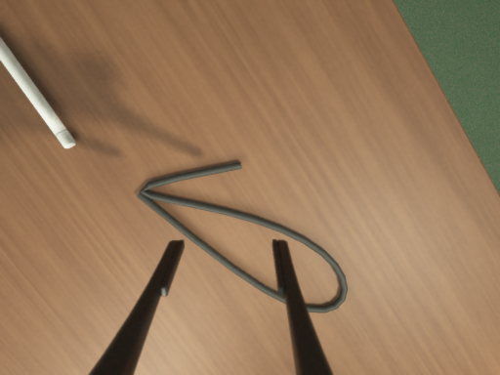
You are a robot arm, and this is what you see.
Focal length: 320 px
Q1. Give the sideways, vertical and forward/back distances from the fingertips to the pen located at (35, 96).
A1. left: 0.132 m; up: 0.062 m; forward: 0.085 m

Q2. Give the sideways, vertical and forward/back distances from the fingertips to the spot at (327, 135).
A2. right: 0.065 m; up: 0.036 m; forward: 0.085 m

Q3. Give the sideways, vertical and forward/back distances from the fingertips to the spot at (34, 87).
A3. left: 0.133 m; up: 0.067 m; forward: 0.089 m

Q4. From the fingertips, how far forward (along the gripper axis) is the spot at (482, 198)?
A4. ~0.075 m

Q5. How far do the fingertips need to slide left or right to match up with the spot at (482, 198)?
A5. right: 0.178 m

